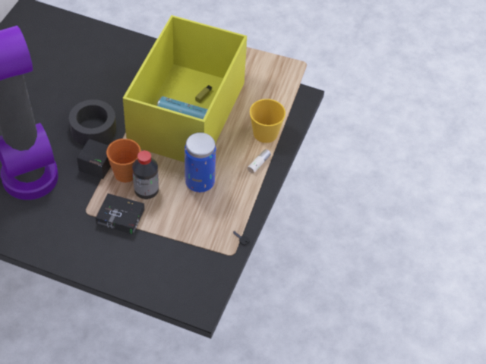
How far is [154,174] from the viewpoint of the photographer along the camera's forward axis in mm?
2130

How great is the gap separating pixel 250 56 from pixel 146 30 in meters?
1.106

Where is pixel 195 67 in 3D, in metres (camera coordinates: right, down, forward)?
(-0.124, -0.298, 2.435)

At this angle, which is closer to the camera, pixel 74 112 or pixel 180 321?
pixel 180 321

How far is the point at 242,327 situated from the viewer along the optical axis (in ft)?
9.053

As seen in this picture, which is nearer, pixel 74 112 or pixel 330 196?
pixel 74 112

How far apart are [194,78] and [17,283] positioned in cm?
89.0

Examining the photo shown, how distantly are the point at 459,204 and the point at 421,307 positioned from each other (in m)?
0.426

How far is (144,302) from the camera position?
2.025m

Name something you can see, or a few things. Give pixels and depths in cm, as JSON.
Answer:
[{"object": "jar", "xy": [200, 162], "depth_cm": 211.0}]

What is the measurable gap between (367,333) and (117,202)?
989 millimetres

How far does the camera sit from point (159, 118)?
7.095 feet

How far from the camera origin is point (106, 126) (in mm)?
2259

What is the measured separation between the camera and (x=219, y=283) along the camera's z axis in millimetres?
2062

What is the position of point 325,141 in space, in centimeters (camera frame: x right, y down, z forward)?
(28.3, -13.9, 320.9)

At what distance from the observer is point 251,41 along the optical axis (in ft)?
11.448

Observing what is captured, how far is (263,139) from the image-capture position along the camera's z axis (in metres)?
2.292

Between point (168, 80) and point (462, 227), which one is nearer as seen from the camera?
point (168, 80)
